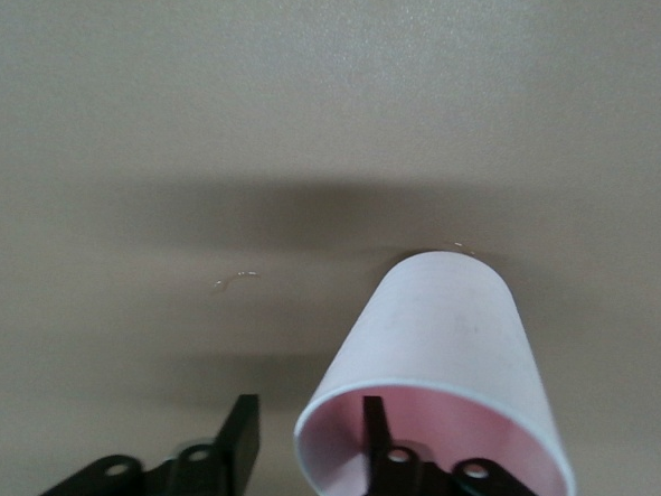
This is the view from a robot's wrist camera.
camera-nearest of pixel [244, 253] and pixel [307, 450]: pixel [307, 450]
